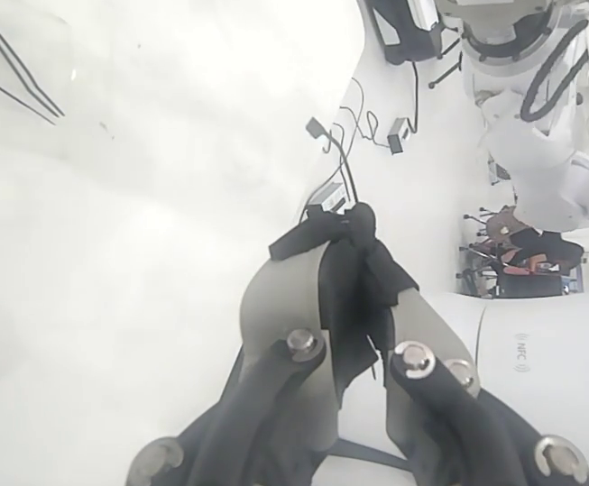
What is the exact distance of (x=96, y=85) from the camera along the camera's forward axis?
31.8cm

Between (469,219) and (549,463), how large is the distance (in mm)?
4681

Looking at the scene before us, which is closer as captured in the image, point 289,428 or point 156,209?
point 289,428

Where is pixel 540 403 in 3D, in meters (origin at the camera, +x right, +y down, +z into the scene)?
(0.204, 0.133, 0.296)

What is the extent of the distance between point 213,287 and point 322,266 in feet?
0.954

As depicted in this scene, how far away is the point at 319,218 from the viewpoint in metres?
0.130

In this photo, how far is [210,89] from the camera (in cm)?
40.6

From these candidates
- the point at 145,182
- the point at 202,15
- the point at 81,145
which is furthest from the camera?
the point at 202,15

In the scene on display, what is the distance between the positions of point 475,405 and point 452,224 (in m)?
4.015

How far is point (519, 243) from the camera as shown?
3.774 metres

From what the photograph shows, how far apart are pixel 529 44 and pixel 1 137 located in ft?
1.124

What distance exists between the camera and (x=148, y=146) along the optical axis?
34.7cm

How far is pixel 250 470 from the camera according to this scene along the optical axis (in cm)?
7.0

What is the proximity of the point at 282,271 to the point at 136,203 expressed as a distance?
25.1cm

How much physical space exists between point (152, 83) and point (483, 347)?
0.367 metres

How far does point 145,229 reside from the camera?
34.1 centimetres

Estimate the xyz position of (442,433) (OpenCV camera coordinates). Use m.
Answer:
(0.029, 0.038, 0.074)

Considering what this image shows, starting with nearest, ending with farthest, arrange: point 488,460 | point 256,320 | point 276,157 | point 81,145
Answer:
point 488,460, point 256,320, point 81,145, point 276,157

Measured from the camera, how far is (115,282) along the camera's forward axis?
318mm

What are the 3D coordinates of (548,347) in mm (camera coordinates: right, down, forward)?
(225, 93, 317)

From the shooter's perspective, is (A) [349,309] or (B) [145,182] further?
(B) [145,182]

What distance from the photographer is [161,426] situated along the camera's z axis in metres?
0.339
